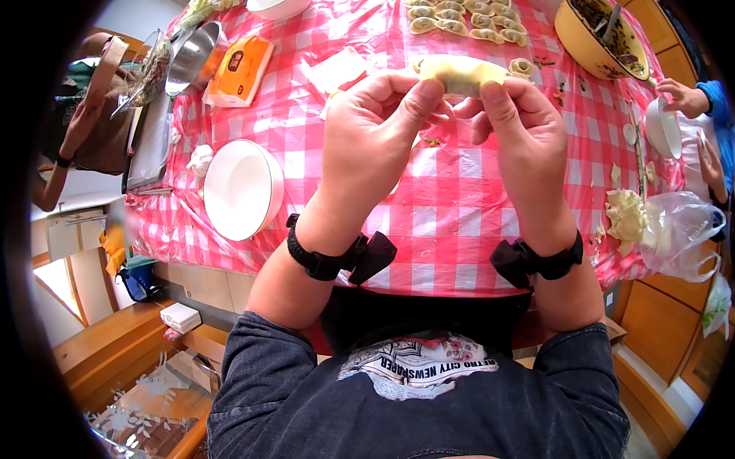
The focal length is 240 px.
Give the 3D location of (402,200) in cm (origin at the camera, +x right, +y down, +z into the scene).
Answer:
(1.4, -3.5, 29.2)

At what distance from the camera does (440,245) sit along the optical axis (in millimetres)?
301

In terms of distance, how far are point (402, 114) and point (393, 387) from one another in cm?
28.4

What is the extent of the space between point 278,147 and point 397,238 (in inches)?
8.25

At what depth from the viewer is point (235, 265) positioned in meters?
0.33

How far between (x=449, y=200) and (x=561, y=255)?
0.504ft

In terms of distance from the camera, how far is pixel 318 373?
247 mm

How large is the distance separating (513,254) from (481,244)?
0.07 m

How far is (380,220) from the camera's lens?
0.30 meters

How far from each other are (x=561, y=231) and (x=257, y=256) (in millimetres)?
397

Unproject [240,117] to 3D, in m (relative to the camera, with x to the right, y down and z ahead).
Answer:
(-0.240, -0.176, 0.287)

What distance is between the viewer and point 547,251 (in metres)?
0.20

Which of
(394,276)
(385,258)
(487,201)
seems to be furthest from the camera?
(394,276)

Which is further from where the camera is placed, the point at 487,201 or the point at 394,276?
the point at 394,276

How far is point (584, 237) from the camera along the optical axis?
280 mm

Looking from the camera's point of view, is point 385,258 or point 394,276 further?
point 394,276

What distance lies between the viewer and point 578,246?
0.19 metres

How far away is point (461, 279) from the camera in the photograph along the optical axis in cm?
30.6

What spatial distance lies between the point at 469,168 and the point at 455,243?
98 millimetres

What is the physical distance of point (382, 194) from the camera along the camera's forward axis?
178 mm

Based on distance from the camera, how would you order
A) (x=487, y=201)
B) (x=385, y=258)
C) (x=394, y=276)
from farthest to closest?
1. (x=394, y=276)
2. (x=487, y=201)
3. (x=385, y=258)

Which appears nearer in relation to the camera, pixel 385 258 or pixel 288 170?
pixel 385 258

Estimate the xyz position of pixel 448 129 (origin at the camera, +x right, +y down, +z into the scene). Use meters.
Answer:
(0.071, -0.124, 0.272)
